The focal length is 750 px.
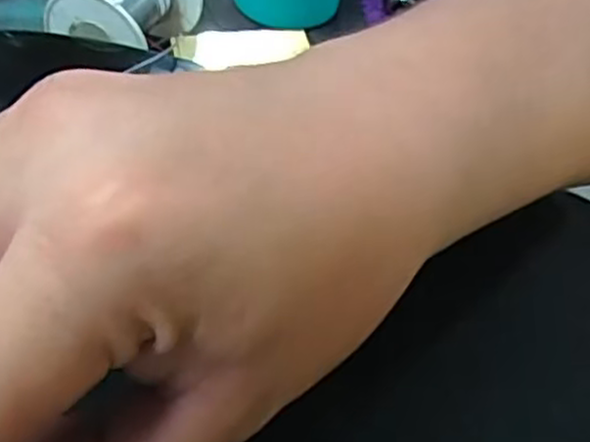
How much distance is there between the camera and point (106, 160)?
5.22 inches

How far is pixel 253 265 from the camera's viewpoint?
0.466 feet

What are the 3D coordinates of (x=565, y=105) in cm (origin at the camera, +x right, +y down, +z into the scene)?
(7.9, -3.5, 22.9)

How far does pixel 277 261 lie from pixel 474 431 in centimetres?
25.2

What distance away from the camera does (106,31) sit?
0.32 metres

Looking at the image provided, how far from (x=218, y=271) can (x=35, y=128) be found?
0.05 metres

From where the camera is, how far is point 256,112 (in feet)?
0.52

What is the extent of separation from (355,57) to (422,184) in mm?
45

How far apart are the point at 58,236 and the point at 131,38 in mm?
201

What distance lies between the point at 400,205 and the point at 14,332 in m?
0.09

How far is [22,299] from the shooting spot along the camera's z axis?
0.13 metres

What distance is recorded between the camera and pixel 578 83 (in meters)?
0.24

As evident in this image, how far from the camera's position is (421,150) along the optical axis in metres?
0.18

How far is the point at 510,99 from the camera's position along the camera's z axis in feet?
0.71

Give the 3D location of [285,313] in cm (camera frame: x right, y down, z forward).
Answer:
(-0.2, 1.8, 14.9)

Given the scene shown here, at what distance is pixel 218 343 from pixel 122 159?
0.04 meters

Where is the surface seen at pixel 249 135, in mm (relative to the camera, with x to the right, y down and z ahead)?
(-10, -18, 152)

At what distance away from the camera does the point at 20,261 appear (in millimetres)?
130
